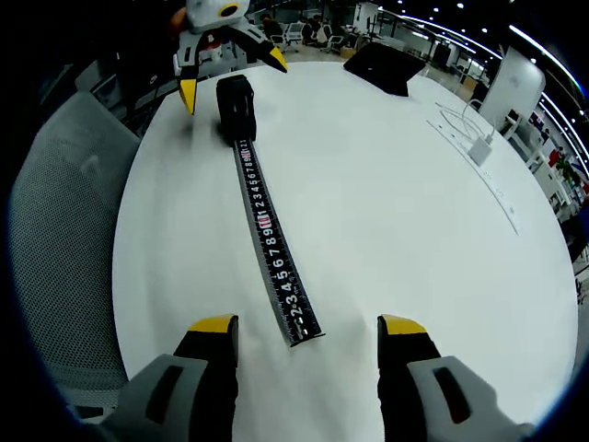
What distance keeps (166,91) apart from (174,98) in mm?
628

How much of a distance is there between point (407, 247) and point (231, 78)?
0.28 m

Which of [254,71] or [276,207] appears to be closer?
[276,207]

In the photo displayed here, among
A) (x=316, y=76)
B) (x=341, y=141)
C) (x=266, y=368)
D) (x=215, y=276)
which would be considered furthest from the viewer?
(x=316, y=76)

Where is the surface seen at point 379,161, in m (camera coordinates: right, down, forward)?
(0.101, -0.084, 0.231)

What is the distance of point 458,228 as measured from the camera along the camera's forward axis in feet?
0.61

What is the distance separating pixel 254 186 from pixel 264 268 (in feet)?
0.27

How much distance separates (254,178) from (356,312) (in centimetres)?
15.9

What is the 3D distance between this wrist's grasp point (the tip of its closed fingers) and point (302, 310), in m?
0.005

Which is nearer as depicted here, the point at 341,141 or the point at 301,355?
the point at 301,355

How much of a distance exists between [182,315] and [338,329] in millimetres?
131

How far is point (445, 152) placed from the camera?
10.47 inches

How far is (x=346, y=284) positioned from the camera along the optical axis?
154mm

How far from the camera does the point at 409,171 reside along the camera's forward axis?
0.744 ft

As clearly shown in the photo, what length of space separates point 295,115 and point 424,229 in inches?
9.87

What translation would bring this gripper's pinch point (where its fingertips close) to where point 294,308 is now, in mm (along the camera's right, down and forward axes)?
(-9, -3, 4)

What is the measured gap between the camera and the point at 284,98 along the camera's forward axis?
31.4 cm

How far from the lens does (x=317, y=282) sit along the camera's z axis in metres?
0.15

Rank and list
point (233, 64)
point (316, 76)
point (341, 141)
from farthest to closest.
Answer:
point (233, 64)
point (316, 76)
point (341, 141)

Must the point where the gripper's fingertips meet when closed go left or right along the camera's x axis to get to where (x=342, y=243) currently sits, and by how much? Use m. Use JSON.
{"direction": "right", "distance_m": 0.033}

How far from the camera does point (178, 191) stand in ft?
0.65

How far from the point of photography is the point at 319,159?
225 millimetres

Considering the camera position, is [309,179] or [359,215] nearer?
[359,215]

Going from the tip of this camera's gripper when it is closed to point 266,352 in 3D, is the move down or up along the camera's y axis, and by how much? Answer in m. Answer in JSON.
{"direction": "down", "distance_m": 0.034}

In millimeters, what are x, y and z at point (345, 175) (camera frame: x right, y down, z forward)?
(50, -58, 214)

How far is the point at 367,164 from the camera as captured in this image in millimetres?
226

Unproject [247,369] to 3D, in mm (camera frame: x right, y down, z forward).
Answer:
(-42, 111, 116)
